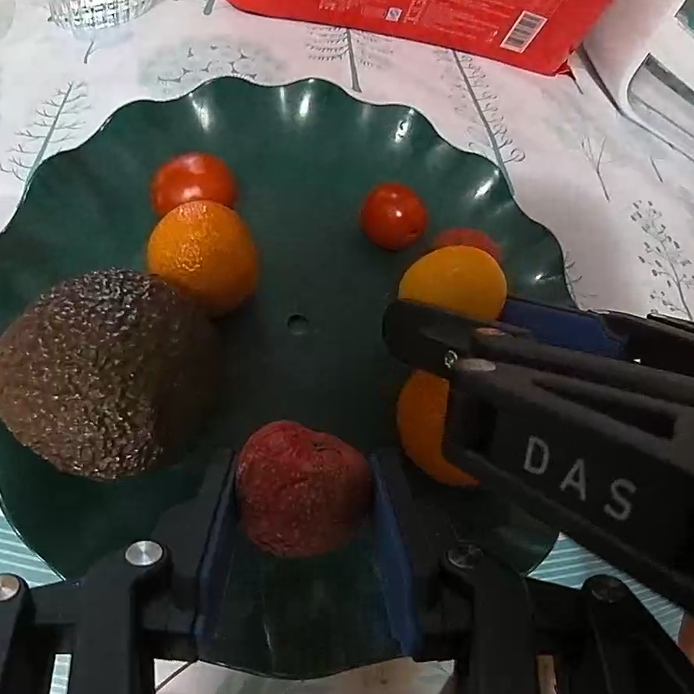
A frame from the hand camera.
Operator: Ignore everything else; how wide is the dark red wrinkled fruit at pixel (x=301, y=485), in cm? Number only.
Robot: 3.1
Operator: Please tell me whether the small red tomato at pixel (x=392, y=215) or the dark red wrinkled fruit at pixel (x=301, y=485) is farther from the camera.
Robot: small red tomato
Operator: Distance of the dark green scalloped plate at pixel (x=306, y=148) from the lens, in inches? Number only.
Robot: 8.1
